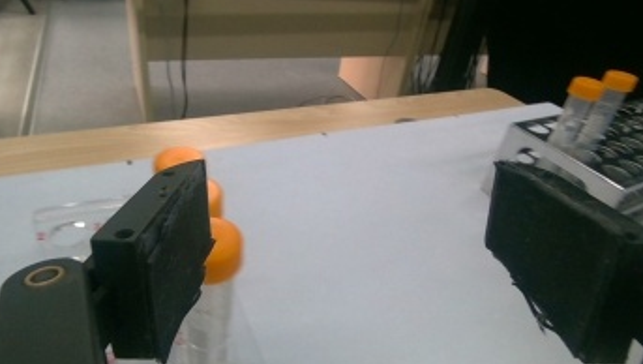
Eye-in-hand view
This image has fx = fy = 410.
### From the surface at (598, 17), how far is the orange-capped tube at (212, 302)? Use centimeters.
They're about 131.2 centimeters apart.

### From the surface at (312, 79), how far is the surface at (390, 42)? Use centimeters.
They're about 71.1 centimeters apart.

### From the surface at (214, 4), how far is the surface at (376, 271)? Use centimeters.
They're about 136.2 centimeters apart.

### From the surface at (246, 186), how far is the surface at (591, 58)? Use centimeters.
They're about 116.4 centimeters apart.

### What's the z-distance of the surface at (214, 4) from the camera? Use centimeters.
140.1 centimeters, roughly.

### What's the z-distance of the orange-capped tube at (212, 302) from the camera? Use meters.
Close to 0.139 meters.

